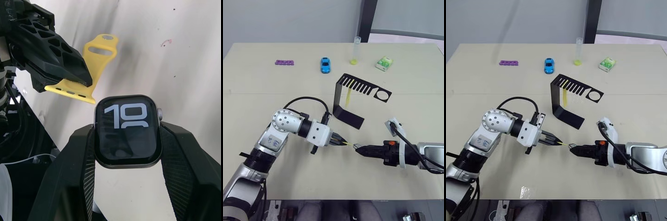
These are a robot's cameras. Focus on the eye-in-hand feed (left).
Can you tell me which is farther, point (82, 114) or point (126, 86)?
point (82, 114)

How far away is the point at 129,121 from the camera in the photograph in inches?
3.67

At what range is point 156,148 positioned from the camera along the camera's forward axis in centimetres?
8.8

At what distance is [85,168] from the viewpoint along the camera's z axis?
63 millimetres

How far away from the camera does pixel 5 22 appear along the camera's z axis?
0.131 metres

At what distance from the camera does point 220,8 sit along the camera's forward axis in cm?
13.0

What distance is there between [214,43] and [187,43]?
0.021 metres

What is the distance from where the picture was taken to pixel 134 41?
0.192m

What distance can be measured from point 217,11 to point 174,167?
12.2 centimetres

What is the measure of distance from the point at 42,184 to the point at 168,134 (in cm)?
5.6

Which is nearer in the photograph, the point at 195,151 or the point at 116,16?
the point at 195,151

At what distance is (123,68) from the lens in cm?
20.0

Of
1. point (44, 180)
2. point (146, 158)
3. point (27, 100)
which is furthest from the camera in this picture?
point (27, 100)

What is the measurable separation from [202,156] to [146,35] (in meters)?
0.146

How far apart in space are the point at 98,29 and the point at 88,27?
0.031 metres

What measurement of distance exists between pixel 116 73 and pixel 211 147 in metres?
0.125

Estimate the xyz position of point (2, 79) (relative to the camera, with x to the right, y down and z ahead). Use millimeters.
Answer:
(-155, -45, 256)

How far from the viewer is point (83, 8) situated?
0.287m

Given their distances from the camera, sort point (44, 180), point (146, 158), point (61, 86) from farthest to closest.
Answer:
point (61, 86), point (146, 158), point (44, 180)

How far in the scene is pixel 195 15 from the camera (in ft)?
0.471

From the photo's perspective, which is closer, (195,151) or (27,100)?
(195,151)

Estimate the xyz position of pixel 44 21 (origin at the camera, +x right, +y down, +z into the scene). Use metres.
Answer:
(-0.058, -0.079, 0.159)

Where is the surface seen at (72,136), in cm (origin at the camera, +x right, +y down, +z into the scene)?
(-1.7, 1.2, 8.3)
